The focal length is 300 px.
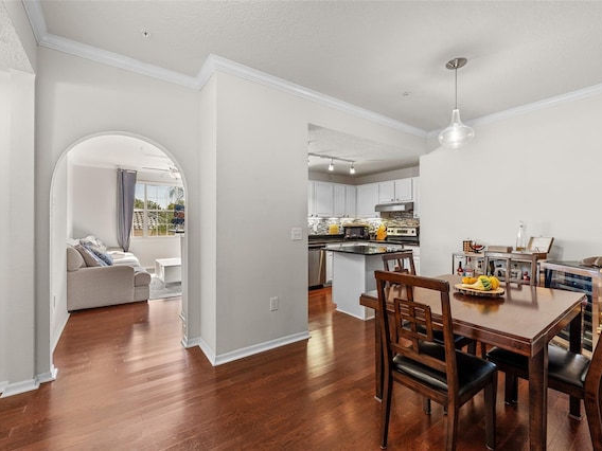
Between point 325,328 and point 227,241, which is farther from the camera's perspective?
point 325,328

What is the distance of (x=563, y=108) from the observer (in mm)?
3344

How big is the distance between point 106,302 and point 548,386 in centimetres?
499

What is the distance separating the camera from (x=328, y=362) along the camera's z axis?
2.70 m

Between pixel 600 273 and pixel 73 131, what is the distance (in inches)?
169

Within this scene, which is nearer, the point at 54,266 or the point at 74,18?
the point at 74,18

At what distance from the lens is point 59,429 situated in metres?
1.84

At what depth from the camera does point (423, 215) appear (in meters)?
4.79

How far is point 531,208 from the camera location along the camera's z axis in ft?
11.8

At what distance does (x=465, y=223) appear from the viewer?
422 cm

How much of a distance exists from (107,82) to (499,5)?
3.08 meters

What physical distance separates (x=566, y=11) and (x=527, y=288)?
6.42ft

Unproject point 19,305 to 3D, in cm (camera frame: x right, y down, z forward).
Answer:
(-207, 59, 222)

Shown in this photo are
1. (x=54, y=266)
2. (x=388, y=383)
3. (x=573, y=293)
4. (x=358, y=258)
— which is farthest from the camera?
(x=358, y=258)

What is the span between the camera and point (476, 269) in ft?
10.0

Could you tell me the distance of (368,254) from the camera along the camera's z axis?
3.70 m

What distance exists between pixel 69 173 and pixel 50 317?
4.31m

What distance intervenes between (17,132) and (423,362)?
3.11 meters

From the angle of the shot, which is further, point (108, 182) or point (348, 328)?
point (108, 182)

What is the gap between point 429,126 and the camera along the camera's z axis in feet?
14.5

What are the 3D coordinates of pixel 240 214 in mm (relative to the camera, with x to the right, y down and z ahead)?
(-568, -104, 2801)

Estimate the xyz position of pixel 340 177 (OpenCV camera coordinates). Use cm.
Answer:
(97, -118, 727)

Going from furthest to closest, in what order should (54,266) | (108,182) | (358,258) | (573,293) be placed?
(108,182), (358,258), (54,266), (573,293)
